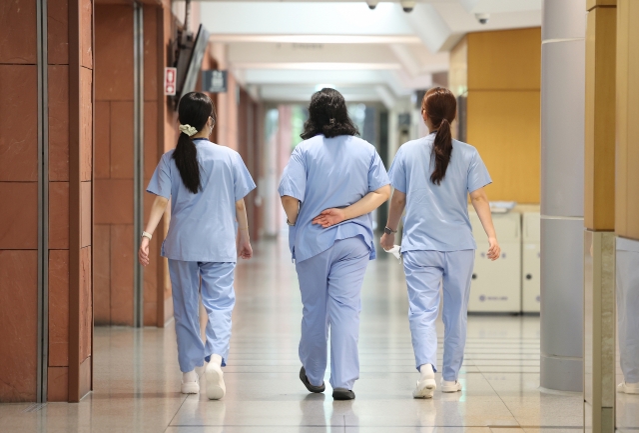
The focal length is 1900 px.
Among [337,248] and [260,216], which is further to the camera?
[260,216]

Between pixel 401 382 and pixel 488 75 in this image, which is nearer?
pixel 401 382

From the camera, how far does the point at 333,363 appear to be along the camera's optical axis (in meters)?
9.29

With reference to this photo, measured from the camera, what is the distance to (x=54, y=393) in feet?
30.4

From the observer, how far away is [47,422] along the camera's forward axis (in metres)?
8.44

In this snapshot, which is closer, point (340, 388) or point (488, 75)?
point (340, 388)

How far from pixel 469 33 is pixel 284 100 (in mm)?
23941

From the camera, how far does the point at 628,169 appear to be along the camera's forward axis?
256 inches

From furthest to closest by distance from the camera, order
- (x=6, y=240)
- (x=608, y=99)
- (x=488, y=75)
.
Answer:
(x=488, y=75), (x=6, y=240), (x=608, y=99)

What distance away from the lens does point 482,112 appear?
59.0 ft

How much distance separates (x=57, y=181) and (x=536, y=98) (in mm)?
9296

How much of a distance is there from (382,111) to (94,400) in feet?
115

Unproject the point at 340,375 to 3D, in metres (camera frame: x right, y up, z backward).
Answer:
(0.10, -0.77, -9.26)

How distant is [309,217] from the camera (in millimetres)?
9364

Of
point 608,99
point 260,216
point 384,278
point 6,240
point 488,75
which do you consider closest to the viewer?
point 608,99

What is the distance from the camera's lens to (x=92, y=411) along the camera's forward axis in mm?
8919

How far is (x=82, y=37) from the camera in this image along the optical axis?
9340 mm

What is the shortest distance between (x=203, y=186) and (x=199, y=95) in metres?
0.48

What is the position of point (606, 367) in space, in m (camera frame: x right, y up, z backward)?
(1.08, -0.57, -7.15)

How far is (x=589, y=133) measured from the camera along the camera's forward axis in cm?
741

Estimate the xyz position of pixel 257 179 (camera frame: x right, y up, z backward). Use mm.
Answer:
(-1270, 752, -38734)

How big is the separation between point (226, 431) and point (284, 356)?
3.99 meters

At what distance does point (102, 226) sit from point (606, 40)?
786 cm
